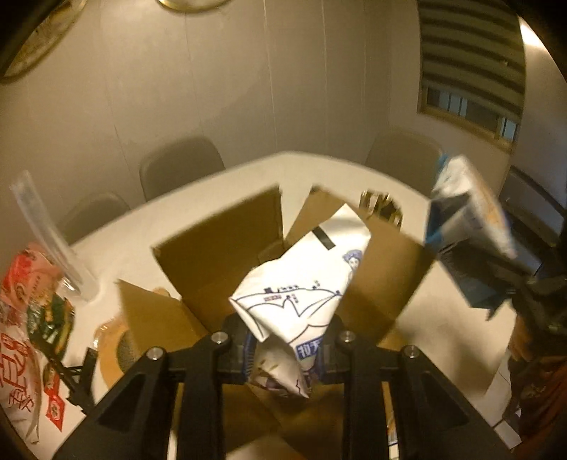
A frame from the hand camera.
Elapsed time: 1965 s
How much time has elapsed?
1965 s
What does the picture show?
A dark gripper holds a crinkled white package over an open brown cardboard box on a white table, with chairs and other items around and another gripper at the right holding a package.
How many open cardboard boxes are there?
One box
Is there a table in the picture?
Yes, there is a white table.
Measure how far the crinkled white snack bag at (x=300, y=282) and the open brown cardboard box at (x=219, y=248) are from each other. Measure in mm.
Approximately 128 mm.
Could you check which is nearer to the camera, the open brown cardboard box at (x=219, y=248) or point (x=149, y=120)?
The open brown cardboard box at (x=219, y=248).
